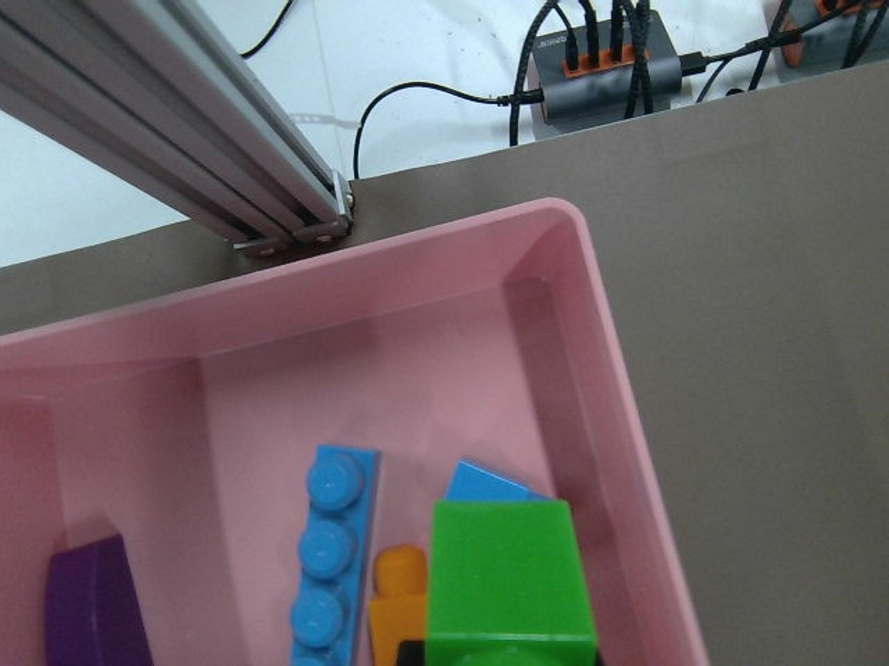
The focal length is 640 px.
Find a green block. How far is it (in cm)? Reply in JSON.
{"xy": [507, 586], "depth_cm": 13.3}
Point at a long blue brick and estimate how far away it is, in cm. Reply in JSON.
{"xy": [341, 479], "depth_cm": 32.1}
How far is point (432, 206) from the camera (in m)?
0.369
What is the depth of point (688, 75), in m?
0.445
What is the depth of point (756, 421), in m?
0.335
